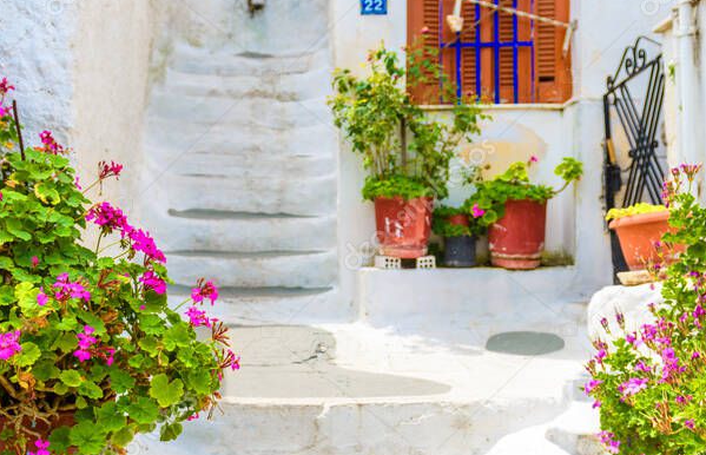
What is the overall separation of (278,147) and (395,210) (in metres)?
1.57

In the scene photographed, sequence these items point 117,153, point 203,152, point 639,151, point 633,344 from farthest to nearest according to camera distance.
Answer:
point 203,152, point 639,151, point 117,153, point 633,344

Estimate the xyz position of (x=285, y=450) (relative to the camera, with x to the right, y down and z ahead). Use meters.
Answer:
(-0.29, 0.95, 3.47)

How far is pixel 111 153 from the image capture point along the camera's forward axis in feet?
12.9

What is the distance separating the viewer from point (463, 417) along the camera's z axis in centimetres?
358

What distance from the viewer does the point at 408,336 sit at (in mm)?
5205

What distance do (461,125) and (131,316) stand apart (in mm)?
3962

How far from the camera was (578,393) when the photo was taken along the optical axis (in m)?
3.74

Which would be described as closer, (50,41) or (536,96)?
(50,41)

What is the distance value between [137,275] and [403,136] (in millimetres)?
3759

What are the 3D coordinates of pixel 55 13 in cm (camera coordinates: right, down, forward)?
(-105, -75, 295)

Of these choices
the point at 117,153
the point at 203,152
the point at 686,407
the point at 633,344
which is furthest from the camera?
the point at 203,152

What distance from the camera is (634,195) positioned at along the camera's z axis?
5.76 meters

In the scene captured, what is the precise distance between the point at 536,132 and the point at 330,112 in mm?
1808

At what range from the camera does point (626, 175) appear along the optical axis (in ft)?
19.4

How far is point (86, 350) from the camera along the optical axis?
2192mm

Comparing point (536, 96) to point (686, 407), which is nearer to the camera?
point (686, 407)

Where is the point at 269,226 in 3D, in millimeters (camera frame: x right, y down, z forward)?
(-622, -2, 6143)

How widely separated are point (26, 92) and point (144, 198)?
332cm

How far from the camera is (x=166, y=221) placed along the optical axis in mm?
6077

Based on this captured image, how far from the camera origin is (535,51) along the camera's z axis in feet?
21.9

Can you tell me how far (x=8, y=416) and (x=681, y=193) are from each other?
7.00 feet

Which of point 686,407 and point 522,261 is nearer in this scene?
point 686,407
